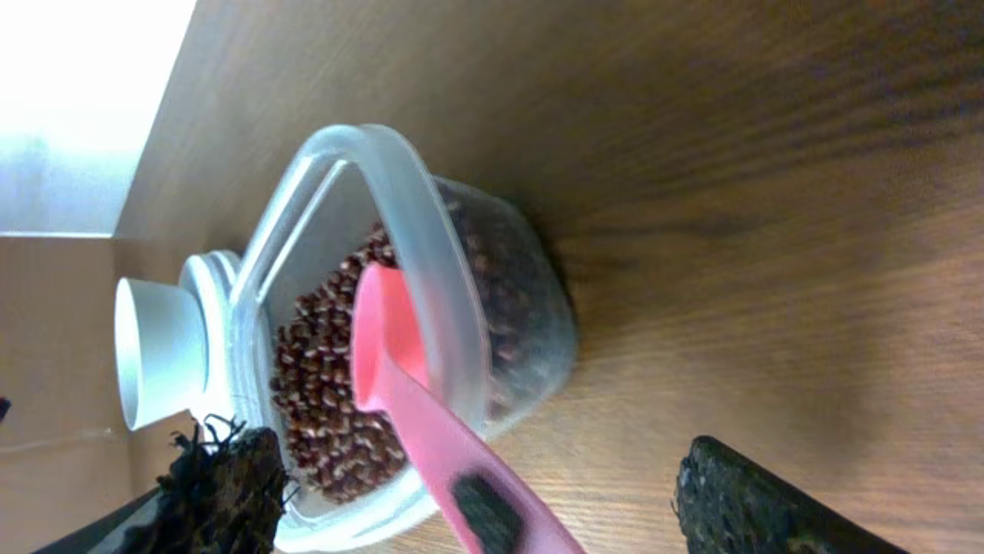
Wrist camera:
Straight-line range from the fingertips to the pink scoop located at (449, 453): 0.9 centimeters.
